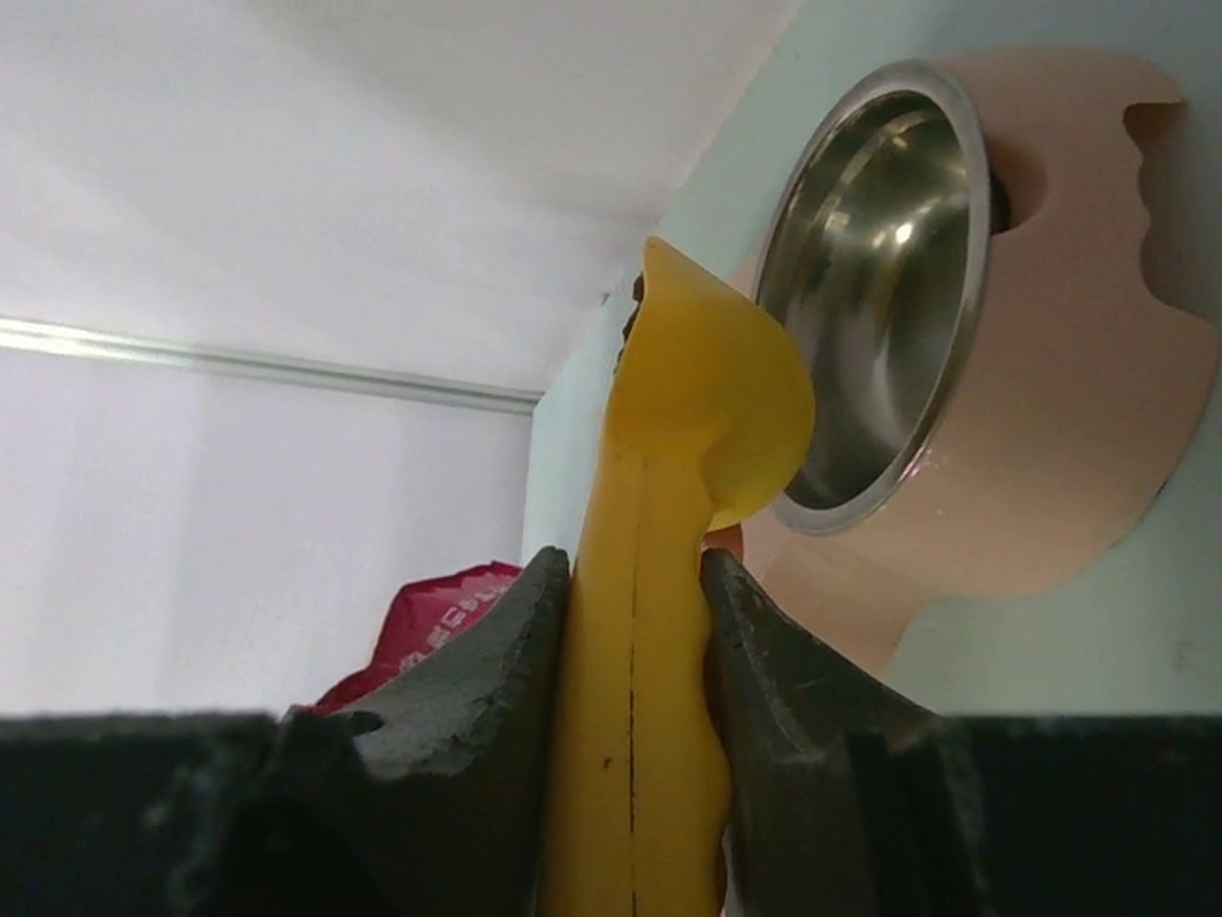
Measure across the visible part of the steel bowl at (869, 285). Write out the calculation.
Physical size ≈ 12.8 cm
Edge pixels: (812, 533), (921, 61)
Apparent size = √((921 − 812)² + (533 − 61)²) = 484 px
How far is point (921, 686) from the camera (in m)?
0.265
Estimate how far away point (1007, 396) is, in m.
0.180
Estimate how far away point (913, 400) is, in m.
0.266
